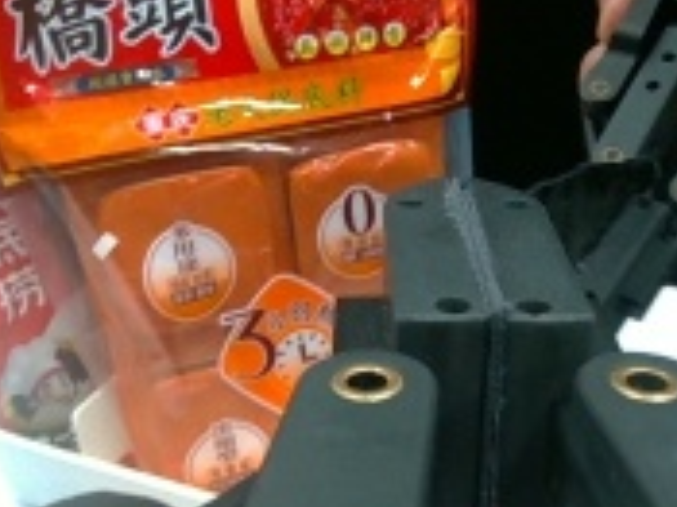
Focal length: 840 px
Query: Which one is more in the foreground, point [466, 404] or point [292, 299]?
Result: point [466, 404]
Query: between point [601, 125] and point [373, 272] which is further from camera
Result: point [373, 272]
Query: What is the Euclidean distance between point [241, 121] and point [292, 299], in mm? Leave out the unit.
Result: 70
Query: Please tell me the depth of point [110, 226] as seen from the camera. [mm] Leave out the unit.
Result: 298
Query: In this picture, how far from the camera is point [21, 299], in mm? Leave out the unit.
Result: 319
